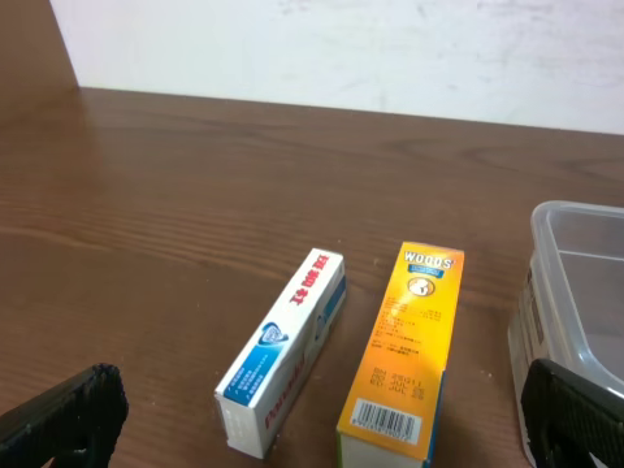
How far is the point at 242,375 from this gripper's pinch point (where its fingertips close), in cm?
12.8

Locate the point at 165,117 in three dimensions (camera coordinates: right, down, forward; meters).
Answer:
(-0.203, -0.162, 0.587)

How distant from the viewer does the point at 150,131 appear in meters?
0.55

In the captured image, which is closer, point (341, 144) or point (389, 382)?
point (389, 382)

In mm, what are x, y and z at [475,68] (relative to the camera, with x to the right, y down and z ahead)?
(204, -207, 524)

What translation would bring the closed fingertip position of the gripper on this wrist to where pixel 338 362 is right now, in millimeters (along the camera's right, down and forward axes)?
(18, 51, 185)

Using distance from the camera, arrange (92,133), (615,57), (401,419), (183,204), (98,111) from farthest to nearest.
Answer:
(98,111), (92,133), (615,57), (183,204), (401,419)

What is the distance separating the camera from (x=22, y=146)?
20.75 inches

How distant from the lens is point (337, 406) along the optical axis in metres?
0.26

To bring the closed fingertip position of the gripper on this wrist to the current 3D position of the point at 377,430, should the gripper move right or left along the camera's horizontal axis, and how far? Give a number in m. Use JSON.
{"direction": "right", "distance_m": 0.029}

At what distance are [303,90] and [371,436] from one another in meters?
0.51

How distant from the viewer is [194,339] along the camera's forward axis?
29.5 centimetres

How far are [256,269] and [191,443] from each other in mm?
144

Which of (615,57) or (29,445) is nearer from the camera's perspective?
(29,445)

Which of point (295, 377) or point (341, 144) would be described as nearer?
point (295, 377)

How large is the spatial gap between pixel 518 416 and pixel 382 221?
0.656 ft

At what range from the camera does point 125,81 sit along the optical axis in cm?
66.2

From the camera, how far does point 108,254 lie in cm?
36.6

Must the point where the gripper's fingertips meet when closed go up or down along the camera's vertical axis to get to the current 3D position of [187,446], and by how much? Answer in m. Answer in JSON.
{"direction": "down", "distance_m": 0.086}

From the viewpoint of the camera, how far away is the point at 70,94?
66.0 centimetres

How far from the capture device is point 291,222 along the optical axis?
0.40 metres

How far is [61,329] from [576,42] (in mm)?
592

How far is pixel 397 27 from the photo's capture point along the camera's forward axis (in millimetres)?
519

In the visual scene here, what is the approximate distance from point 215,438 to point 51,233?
265mm

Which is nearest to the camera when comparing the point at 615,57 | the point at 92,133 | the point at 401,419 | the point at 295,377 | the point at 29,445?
the point at 29,445

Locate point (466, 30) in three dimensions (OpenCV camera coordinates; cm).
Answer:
(18.4, -24.4, 50.2)

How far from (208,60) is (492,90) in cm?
39.0
